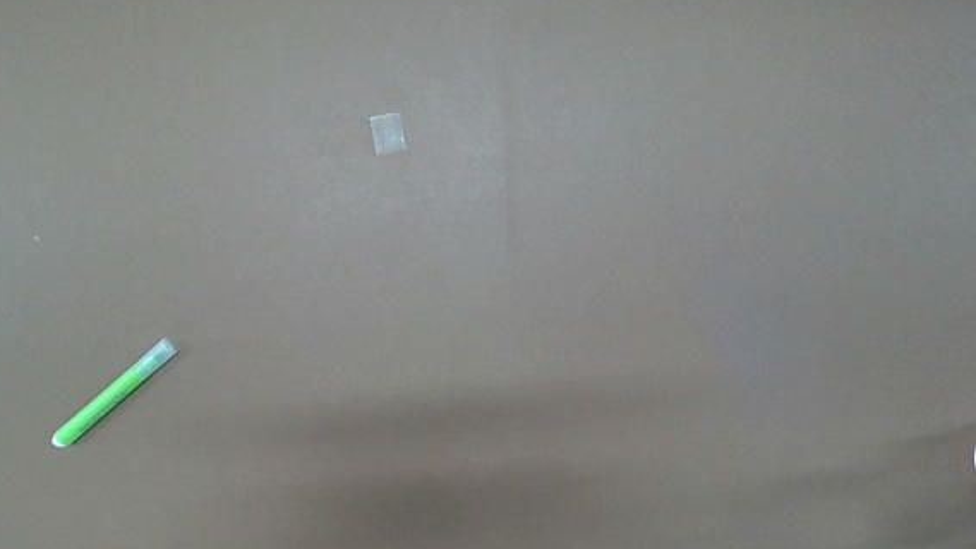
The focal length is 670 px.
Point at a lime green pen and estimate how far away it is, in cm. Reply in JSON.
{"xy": [162, 352], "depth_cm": 55.2}
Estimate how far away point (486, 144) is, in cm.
52.6
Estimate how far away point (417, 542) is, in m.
0.570
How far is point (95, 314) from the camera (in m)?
0.554
